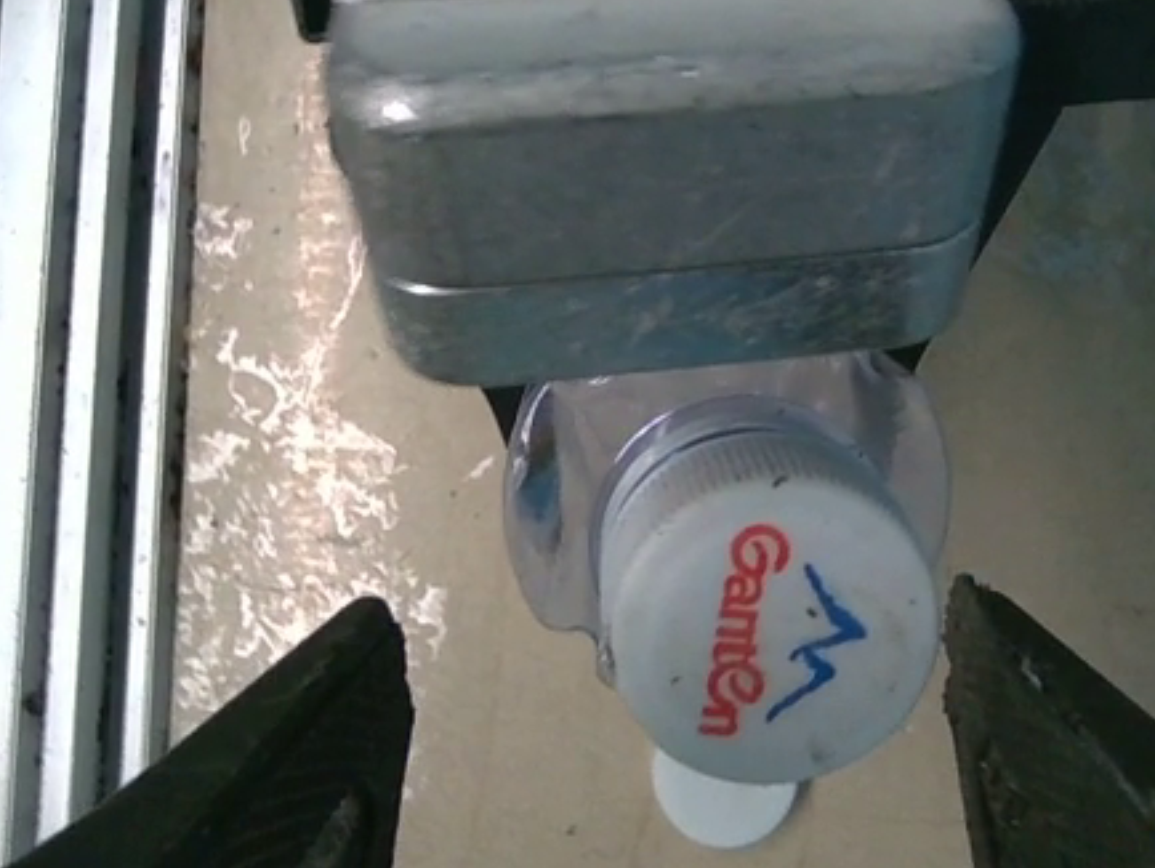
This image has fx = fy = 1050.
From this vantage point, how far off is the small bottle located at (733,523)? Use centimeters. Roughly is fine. 9
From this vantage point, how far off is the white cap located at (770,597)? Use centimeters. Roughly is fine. 9
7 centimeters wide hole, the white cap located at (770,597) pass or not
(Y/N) Y
